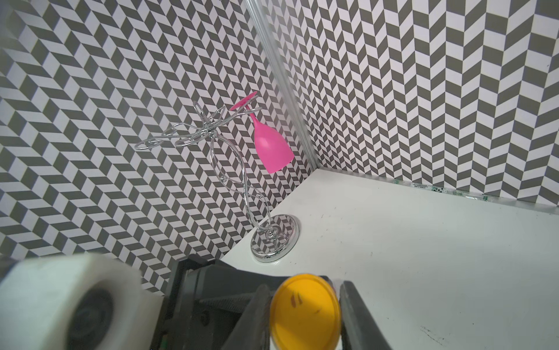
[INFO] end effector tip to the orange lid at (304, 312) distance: 0.9 centimetres.
